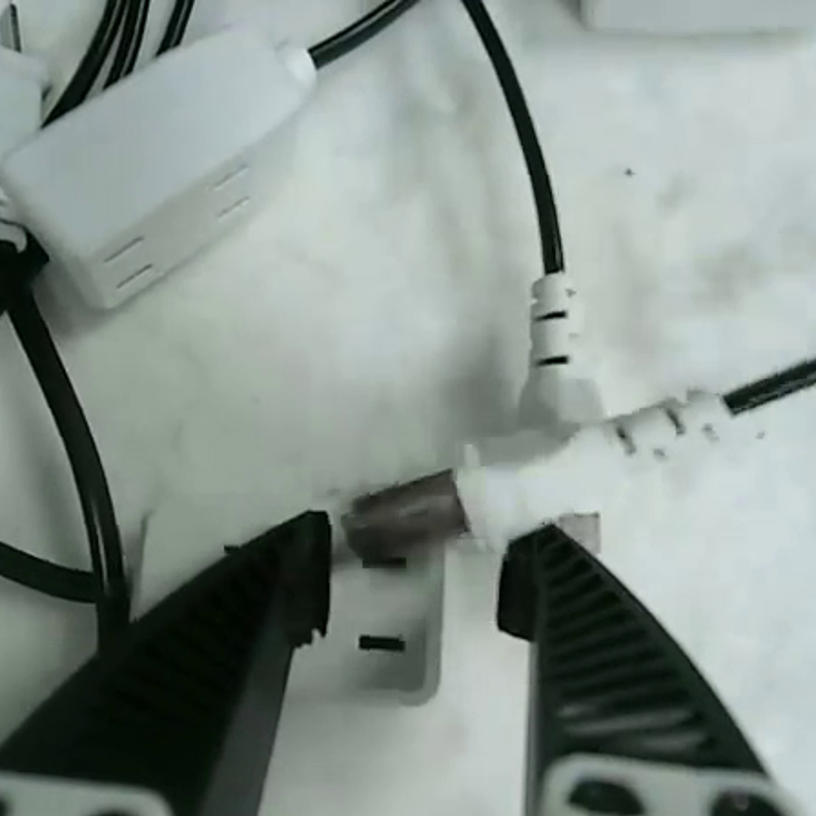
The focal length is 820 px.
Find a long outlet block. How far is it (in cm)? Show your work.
Position in the image: (161, 153)
Edges: (42, 243), (315, 66)
Span in pixels = √((315 − 42)² + (243 − 66)²) = 325 px
Actual span ≈ 5.5 cm
Depth = focal length × actual span / span in pixels = 820 × 5.5 / 325 = 13.9 cm
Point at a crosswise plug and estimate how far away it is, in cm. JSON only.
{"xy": [580, 478], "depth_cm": 12.7}
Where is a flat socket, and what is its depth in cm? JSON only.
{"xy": [397, 662], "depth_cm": 14.0}
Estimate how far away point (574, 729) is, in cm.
8.8
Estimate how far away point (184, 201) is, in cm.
13.5
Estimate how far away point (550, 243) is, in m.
0.146
